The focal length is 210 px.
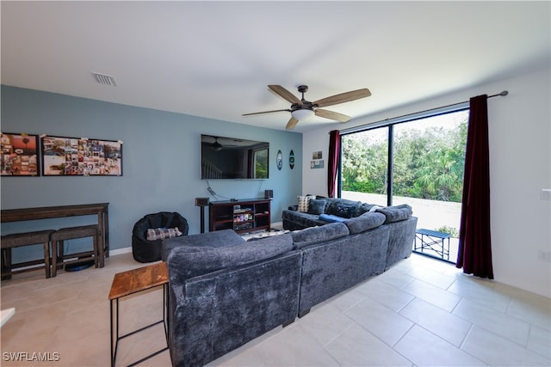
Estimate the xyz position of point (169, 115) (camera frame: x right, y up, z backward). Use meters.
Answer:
(-1.95, 1.25, -3.77)

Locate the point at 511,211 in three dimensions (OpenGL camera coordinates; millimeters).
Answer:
(2954, -355, -2570)

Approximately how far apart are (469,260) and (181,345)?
3516 millimetres

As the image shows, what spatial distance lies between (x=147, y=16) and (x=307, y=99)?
2144mm

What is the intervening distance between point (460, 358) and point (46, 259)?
4.37 m

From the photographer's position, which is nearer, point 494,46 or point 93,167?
point 494,46

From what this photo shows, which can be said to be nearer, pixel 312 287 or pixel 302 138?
pixel 312 287

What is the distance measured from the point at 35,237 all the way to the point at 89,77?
205 cm

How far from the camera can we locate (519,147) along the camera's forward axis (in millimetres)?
2500

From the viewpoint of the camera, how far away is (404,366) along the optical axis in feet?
4.83

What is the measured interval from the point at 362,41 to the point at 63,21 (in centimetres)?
240

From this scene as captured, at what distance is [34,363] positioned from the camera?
1479mm

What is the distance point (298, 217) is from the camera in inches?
168

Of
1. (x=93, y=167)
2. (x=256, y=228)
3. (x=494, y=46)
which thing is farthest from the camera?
(x=256, y=228)

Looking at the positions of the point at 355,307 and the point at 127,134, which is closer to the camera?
the point at 355,307

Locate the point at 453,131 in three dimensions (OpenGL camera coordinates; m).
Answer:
(2.73, 0.81, -3.16)

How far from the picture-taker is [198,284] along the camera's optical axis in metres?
1.34

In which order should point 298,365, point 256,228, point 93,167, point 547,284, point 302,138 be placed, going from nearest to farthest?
point 298,365 < point 547,284 < point 93,167 < point 256,228 < point 302,138

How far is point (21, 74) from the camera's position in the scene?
2379mm

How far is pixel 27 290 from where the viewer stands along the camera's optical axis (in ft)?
7.62

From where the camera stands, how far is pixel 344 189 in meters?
4.94

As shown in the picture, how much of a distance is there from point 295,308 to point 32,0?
301cm

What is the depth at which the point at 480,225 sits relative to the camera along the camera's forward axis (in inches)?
106
